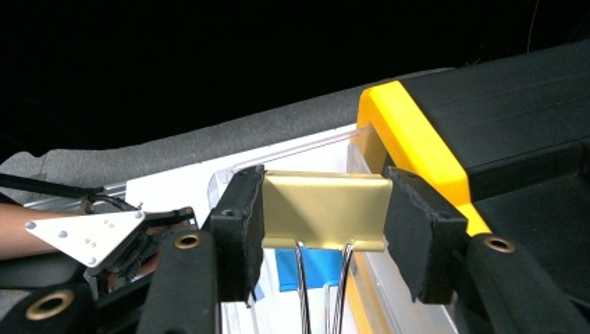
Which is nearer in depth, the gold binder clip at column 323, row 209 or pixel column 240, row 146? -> The gold binder clip at column 323, row 209
